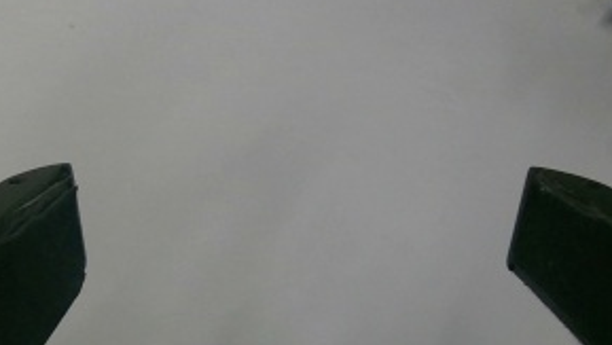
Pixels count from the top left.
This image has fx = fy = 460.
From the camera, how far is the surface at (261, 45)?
The depth is 264 millimeters.
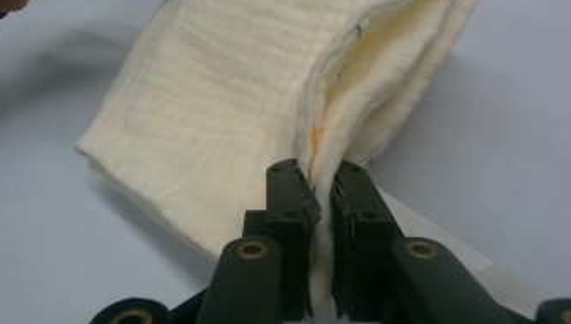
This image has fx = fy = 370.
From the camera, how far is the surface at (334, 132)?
The depth is 102 millimeters.
